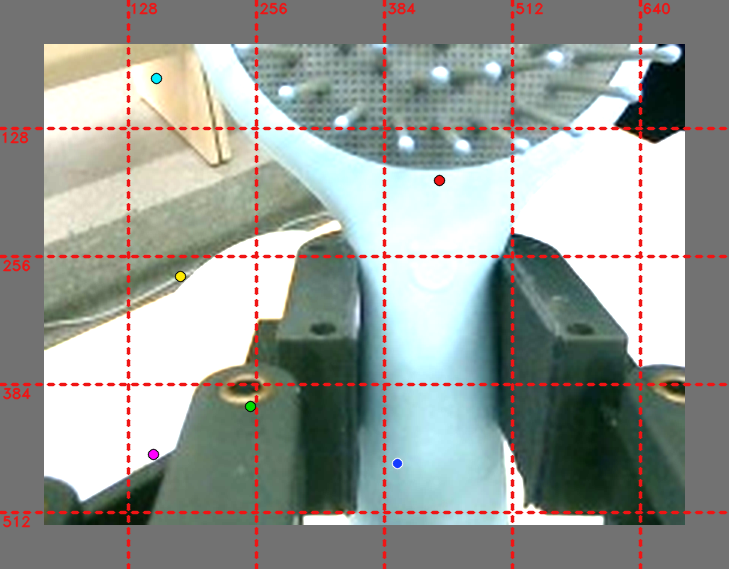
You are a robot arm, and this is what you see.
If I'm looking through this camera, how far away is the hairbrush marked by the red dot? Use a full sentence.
From the viewpoint of this photo, the hairbrush marked by the red dot is 89 mm away.

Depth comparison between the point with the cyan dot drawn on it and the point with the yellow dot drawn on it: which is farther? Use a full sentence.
Given the point with the cyan dot drawn on it and the point with the yellow dot drawn on it, the farther one from the lens is the point with the cyan dot drawn on it.

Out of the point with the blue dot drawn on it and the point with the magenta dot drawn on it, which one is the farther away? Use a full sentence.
Of the point with the blue dot drawn on it and the point with the magenta dot drawn on it, the more remote from the camera is the point with the magenta dot drawn on it.

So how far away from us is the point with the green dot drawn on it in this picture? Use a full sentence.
The point with the green dot drawn on it sits 69 mm from the camera.

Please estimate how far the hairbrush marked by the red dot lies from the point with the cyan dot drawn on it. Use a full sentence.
The 3D distance between the hairbrush marked by the red dot and the point with the cyan dot drawn on it comes to 1959 mm.

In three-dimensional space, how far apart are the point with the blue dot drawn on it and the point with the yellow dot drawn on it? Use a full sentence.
The estimated distance from the point with the yellow dot drawn on it to the point with the blue dot drawn on it is 1423 mm.

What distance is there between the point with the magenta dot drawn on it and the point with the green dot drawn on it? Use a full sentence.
In the real scene, the point with the magenta dot drawn on it and the point with the green dot drawn on it are separated by 268 mm, point to point.

